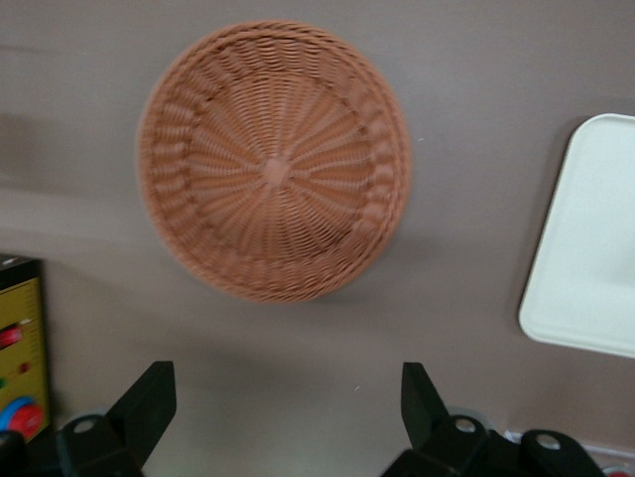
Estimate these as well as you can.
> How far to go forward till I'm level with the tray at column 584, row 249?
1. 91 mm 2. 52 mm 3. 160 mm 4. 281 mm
4
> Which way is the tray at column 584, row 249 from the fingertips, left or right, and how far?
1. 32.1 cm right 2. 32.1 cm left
1
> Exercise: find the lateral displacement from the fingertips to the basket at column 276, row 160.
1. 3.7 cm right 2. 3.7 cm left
2
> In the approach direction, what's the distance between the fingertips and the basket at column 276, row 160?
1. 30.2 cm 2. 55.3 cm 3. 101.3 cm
1
